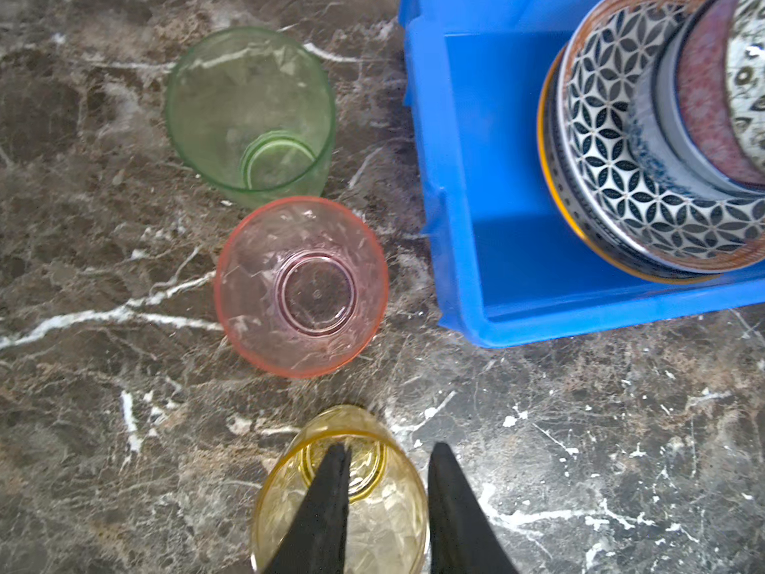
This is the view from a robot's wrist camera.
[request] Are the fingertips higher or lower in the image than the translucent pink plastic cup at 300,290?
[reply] lower
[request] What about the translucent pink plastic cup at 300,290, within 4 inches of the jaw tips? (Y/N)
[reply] N
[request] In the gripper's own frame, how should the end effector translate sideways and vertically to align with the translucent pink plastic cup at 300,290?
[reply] left by 2.4 inches; down by 1.4 inches
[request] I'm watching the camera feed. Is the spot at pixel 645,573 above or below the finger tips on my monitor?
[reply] below
